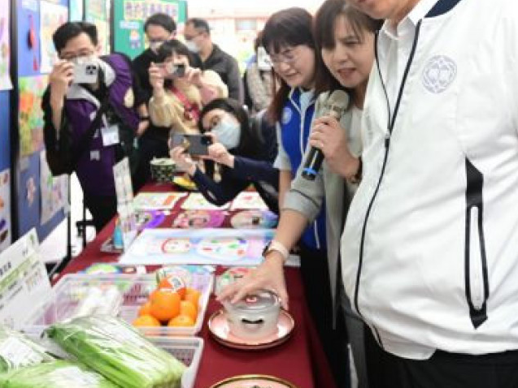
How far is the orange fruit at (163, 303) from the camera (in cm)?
158.5
